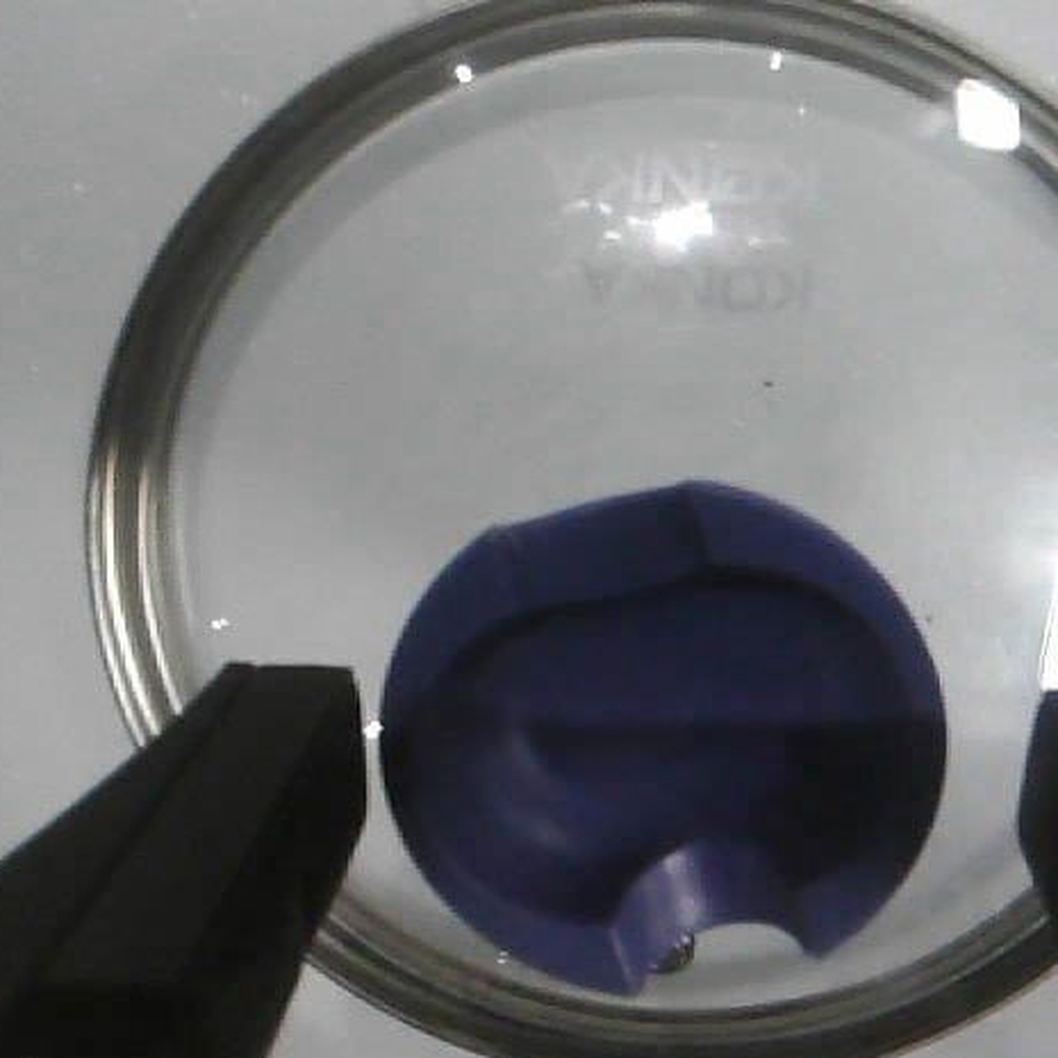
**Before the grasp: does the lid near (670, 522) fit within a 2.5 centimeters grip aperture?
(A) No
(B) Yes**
A

